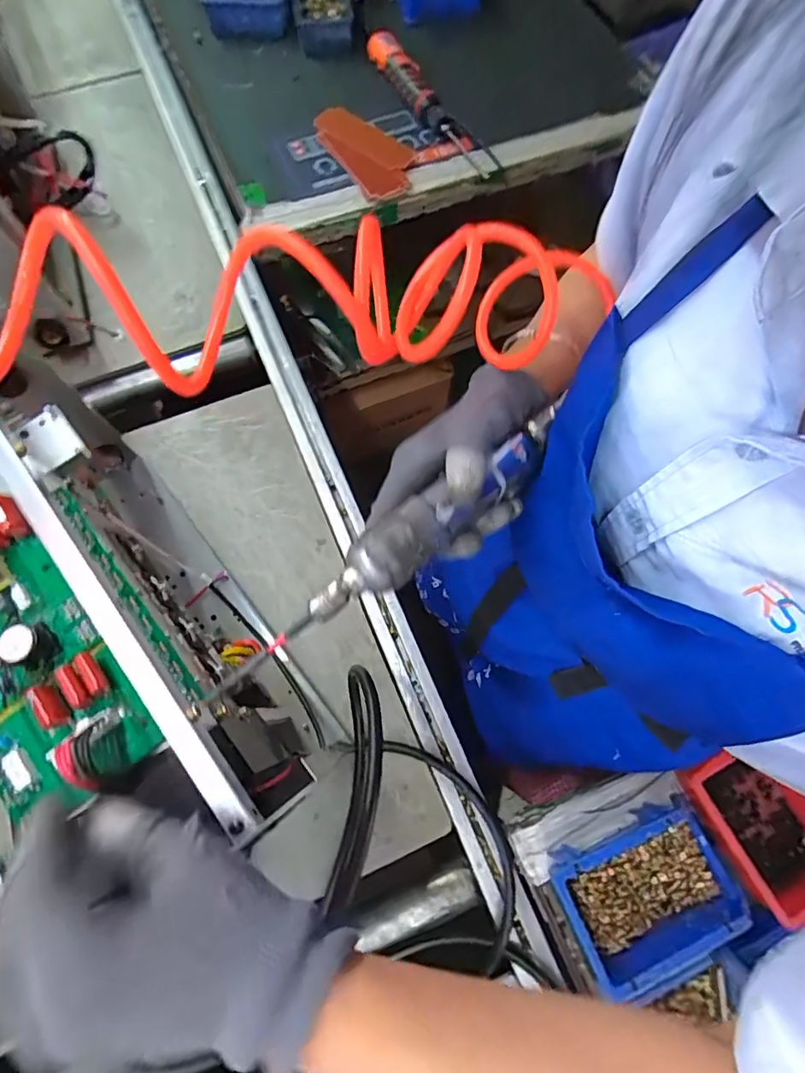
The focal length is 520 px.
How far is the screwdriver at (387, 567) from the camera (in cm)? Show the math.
Edges: (205, 701), (544, 412)
Actual size across the line of sight ≈ 28.0 cm
Size in pixels = √((544 - 205)² + (701 - 412)²) = 445 px
Depth = focal length × actual size / size in pixels = 520 × 28.0 / 445 = 32.7 cm
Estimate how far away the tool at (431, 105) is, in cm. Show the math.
Edges: (368, 36), (486, 179)
Actual size across the line of sight ≈ 30.3 cm
Size in pixels = √((486 - 368)² + (179 - 36)²) = 185 px
Depth = focal length × actual size / size in pixels = 520 × 30.3 / 185 = 85.2 cm
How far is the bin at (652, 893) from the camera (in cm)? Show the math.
Edges: (576, 942), (725, 866)
Actual size across the line of sight ≈ 15.6 cm
Size in pixels = √((725 - 576)² + (942 - 866)²) = 167 px
Depth = focal length × actual size / size in pixels = 520 × 15.6 / 167 = 48.6 cm
